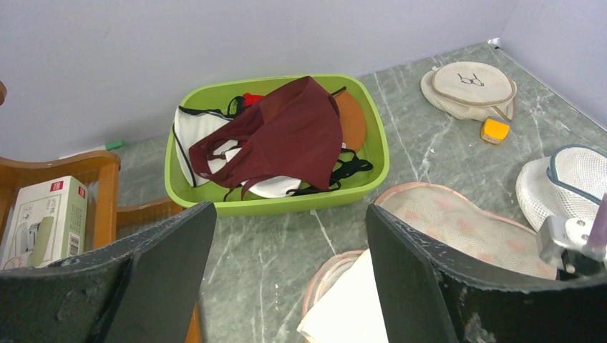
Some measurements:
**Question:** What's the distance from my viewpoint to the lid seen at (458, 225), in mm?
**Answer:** around 500 millimeters

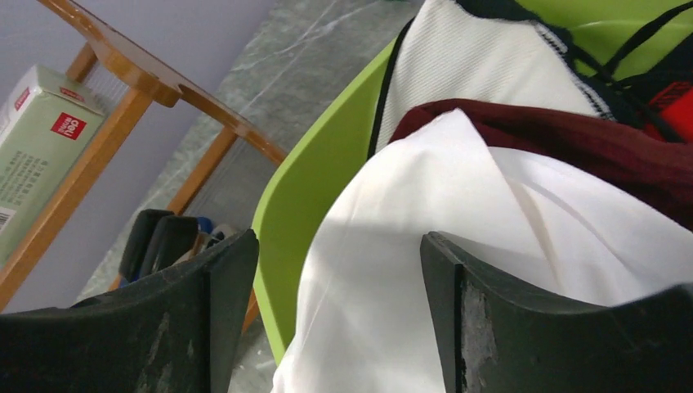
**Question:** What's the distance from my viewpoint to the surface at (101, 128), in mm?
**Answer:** around 197 millimeters

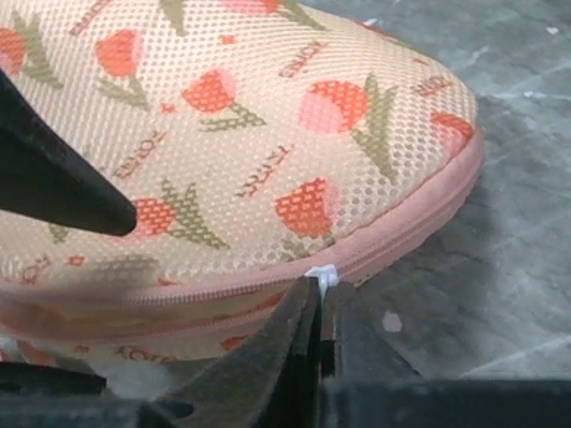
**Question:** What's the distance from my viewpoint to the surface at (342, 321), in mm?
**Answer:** around 110 millimeters

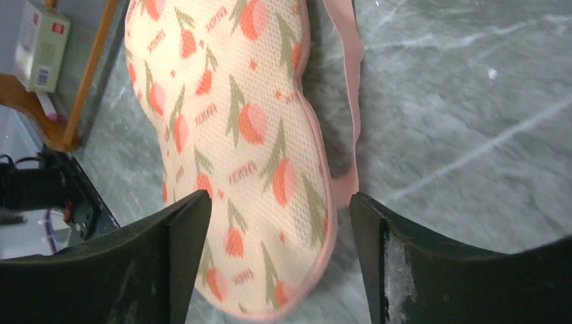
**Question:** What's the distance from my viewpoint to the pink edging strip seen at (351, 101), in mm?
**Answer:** around 213 millimeters

